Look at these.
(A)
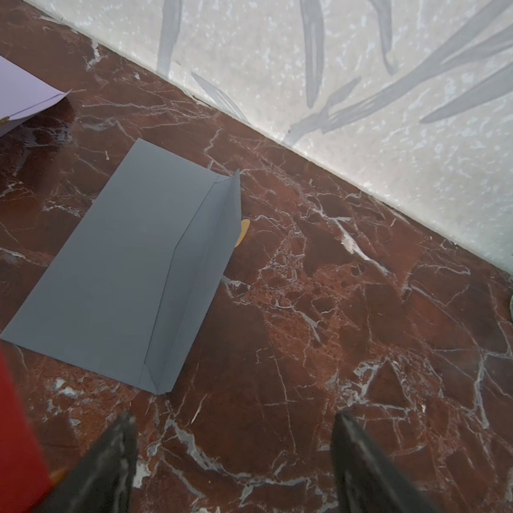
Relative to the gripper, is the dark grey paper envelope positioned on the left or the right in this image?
Left.
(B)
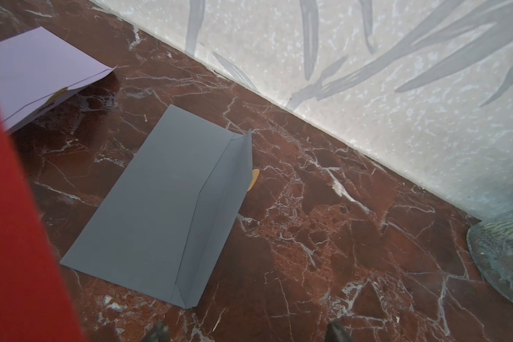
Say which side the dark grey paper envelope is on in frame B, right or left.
Left.
